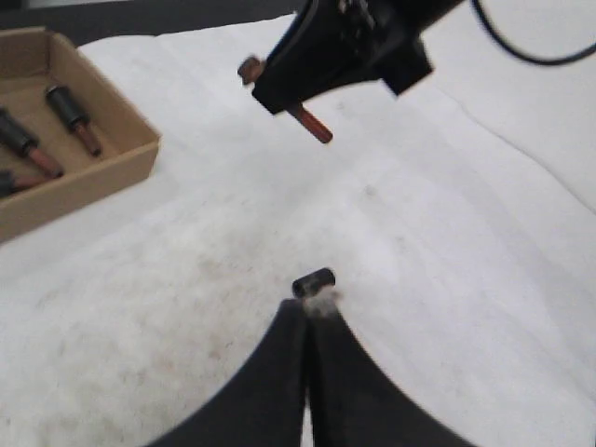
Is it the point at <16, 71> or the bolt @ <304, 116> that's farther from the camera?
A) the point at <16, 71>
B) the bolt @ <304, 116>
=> A
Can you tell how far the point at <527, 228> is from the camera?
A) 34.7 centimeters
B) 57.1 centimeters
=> B
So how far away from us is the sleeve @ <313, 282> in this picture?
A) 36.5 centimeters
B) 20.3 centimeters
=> A
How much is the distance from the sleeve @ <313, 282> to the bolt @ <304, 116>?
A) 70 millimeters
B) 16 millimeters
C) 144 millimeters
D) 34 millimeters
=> C
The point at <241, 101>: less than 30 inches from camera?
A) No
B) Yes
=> B
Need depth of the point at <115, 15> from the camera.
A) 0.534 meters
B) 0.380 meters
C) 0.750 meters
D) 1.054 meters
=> A
